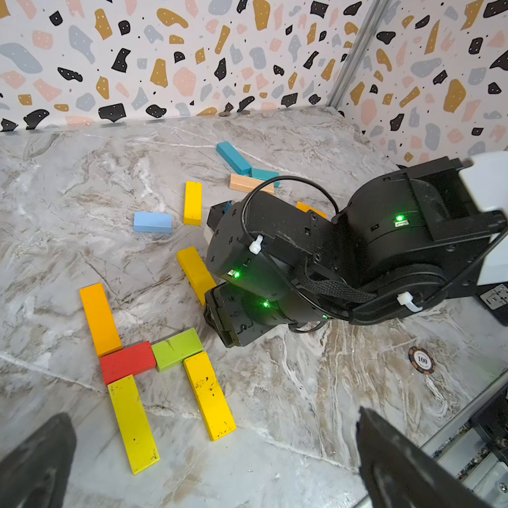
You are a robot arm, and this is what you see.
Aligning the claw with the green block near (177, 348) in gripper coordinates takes 4.5 cm left and 16.1 cm down.
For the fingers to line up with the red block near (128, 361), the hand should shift 10.1 cm left.
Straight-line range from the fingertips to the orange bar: 30.0 cm.
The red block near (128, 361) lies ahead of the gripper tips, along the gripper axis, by 19.0 cm.
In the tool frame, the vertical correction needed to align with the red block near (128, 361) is 16.0 cm down.
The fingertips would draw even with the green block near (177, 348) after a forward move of 21.2 cm.
